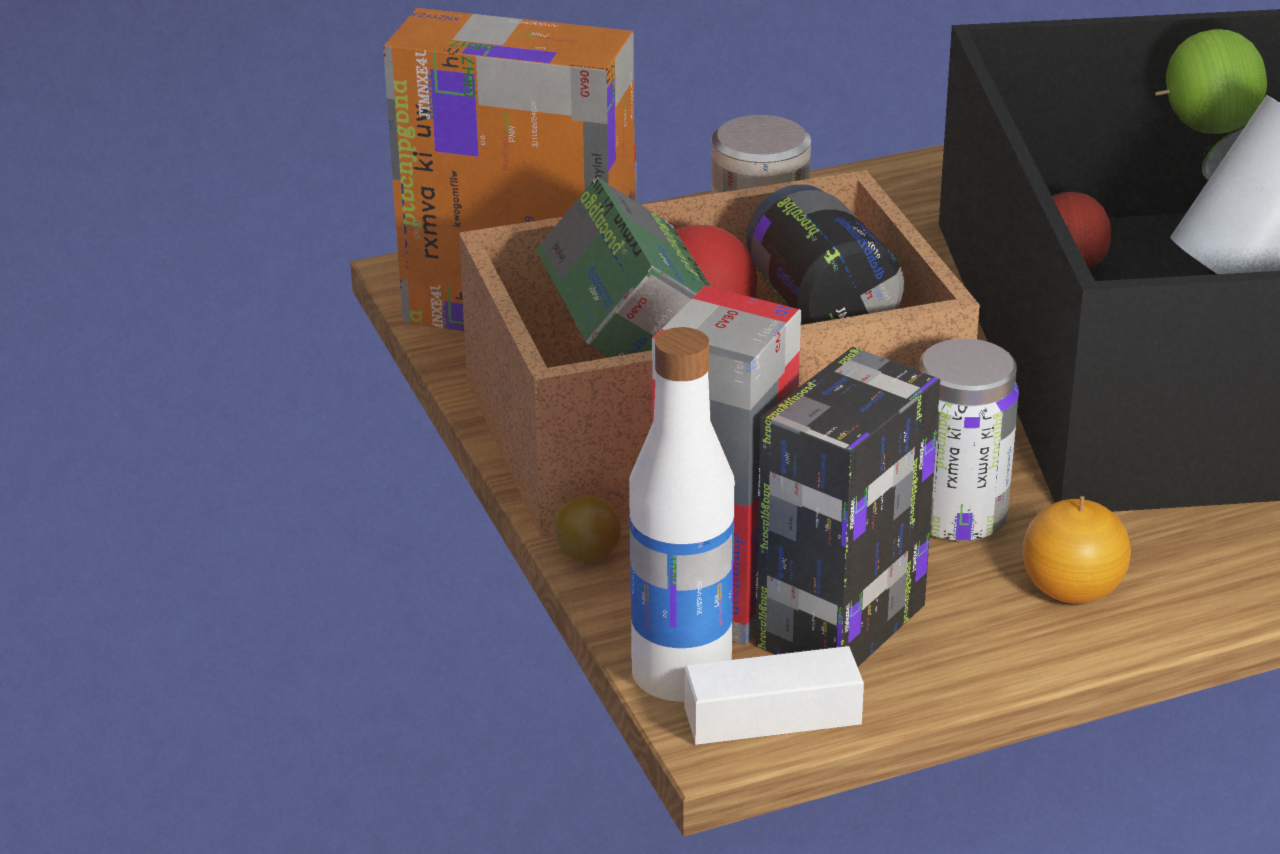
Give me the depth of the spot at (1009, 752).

9.0 ft

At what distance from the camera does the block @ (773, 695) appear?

4.6 ft

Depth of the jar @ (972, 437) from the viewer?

5.0 ft

